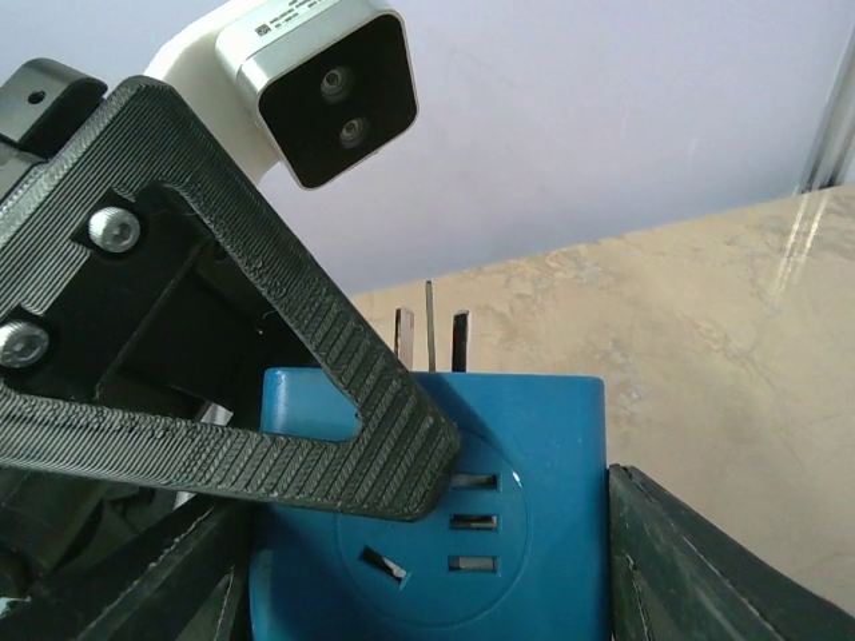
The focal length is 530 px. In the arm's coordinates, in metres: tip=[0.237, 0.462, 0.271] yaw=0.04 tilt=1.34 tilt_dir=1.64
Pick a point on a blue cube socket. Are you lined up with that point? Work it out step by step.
Blue cube socket: at (505, 561)
Going straight down, the gripper lands at: (431, 499)
Gap right in the picture ≈ 0.012 m
Gap up in the picture ≈ -0.015 m
Picture right, in the arm's axes = (cos(yaw), sin(yaw)) = (cos(0.04), sin(0.04)) = (0.999, 0.040)
Picture up, in the arm's axes = (-sin(yaw), cos(yaw)) = (-0.040, 0.999)
Move = gap right × picture right + gap up × picture up = 0.012 × (0.999, 0.040) + (-0.015) × (-0.040, 0.999) = (0.013, -0.015) m
New position = tip + move = (0.237, 0.462) + (0.013, -0.015) = (0.250, 0.447) m
Length of the move = √(0.013² + (-0.015)²) = 0.01985 m
Lined up (within 0.02 m)? 0.01985 < 0.02, so yes
